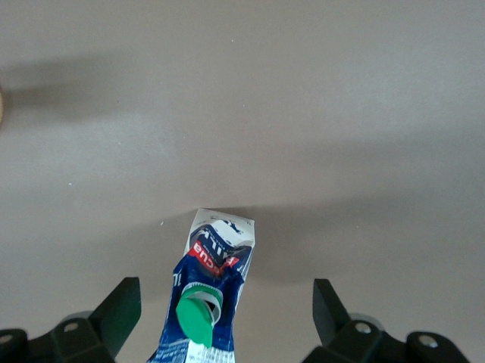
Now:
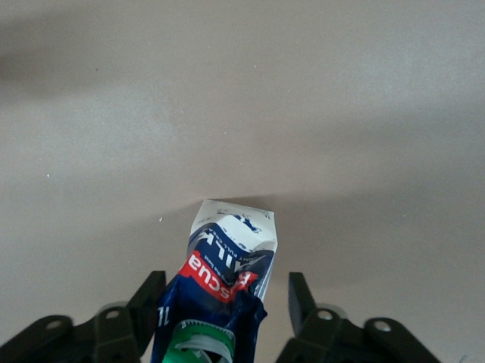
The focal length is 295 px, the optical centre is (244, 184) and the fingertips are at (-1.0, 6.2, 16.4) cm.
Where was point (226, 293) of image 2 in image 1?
[217, 270]
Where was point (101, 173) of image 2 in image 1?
[114, 184]
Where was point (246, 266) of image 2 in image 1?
[231, 255]
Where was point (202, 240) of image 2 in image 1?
[201, 235]
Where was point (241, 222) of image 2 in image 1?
[228, 226]
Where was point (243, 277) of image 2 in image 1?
[229, 259]
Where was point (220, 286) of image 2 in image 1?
[213, 265]
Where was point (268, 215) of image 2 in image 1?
[249, 222]
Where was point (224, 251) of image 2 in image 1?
[216, 244]
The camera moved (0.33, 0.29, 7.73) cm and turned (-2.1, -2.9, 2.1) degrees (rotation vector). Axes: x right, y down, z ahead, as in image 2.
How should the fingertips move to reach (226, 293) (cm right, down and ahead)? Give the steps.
Same point in image 1: (217, 270)
Lens distortion: small
With the camera's turn undone = (217, 270) rotated by (2.1, 2.9, -2.1) degrees = (235, 259)
Disparity in y = 259 − 293 = -34 px
Pixels from centre = 259 − 184 = 75 px
Depth = (focal length × move down − pixels from centre × move ahead) / disparity = (295 × 0.29 − 75 × 7.73) / (-34) = (85.55 − 579.75) / (-34) = -494.2 / (-34) = 14.5 cm
Right of the camera = (x − centre x) × depth / focal length = (226 − 244) × 14.5 / 295 = -0.9 cm
Down from the camera = (y − centre y) × depth / focal length = (293 − 184) × 14.5 / 295 = 5.4 cm
From the fingertips = (right, down, depth) − fingertips = (-0.9, 5.4, 14.5) − (-1.0, 6.2, 16.4) = (0.1, -0.8, -1.9) cm
If I closed now, would that point be between the fingertips? maybe
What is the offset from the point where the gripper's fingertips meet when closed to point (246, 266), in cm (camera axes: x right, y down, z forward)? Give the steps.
Same point in image 1: (231, 255)
Lens distortion: small
With the camera's turn undone = (231, 255) rotated by (2.1, 2.9, -2.1) degrees = (248, 244)
Disparity in y = 244 − 266 = -22 px
Pixels from centre = 244 − 184 = 60 px
Depth = (focal length × move down − pixels from centre × move ahead) / disparity = (295 × 0.29 − 60 × 7.73) / (-22) = (85.55 − 463.8) / (-22) = -378.25 / (-22) = 17.2 cm
Right of the camera = (x − centre x) × depth / focal length = (246 − 244) × 17.2 / 295 = 0.1 cm
Down from the camera = (y − centre y) × depth / focal length = (266 − 184) × 17.2 / 295 = 4.8 cm
From the fingertips = (right, down, depth) − fingertips = (0.1, 4.8, 17.2) − (-1.0, 6.2, 16.4) = (1.1, -1.4, 0.8) cm
If I closed now, would that point be between the fingertips? maybe
